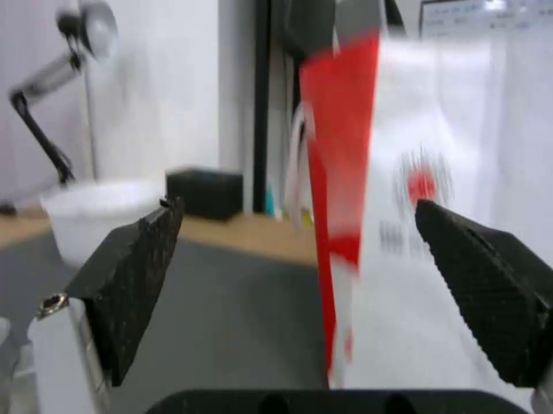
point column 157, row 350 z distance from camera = 14.5 inches
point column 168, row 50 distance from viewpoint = 35.8 inches
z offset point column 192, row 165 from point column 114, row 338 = 34.3 inches
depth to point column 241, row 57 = 38.5 inches
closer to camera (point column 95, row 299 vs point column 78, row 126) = Point column 95, row 299
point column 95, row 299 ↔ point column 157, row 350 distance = 13.6 inches
